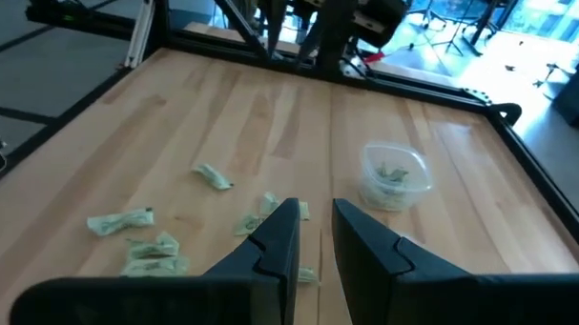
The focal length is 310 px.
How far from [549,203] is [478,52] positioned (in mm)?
4009

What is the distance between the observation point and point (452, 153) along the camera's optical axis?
53.6cm

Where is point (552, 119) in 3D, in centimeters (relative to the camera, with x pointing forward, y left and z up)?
(279.8, -241.6, 39.4)

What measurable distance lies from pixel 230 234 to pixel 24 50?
8.442 feet

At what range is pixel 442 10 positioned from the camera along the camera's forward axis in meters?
3.853

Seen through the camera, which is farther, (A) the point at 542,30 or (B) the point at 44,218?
(A) the point at 542,30

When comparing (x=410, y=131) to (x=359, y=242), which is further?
(x=410, y=131)

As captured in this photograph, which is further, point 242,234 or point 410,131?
point 410,131

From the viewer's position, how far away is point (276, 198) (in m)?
0.387

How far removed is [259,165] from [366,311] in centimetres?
36.1

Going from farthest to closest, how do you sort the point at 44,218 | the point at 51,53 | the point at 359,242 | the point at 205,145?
1. the point at 51,53
2. the point at 205,145
3. the point at 44,218
4. the point at 359,242

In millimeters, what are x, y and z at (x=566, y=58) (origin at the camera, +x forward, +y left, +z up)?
(3508, -3181, 1195)

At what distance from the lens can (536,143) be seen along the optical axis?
240.1cm

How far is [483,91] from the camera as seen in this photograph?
0.712m

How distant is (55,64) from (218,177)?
2.262 m

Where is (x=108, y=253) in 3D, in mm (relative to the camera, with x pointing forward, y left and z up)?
(299, 175, -87)

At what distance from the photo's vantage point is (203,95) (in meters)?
0.543

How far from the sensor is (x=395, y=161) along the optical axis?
1.385 ft

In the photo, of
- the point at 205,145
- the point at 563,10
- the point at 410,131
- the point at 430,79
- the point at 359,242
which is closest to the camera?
the point at 359,242

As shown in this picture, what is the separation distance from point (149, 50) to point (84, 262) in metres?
0.470

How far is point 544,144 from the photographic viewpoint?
2406 mm

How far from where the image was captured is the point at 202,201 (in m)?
0.366

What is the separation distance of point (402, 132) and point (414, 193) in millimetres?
214
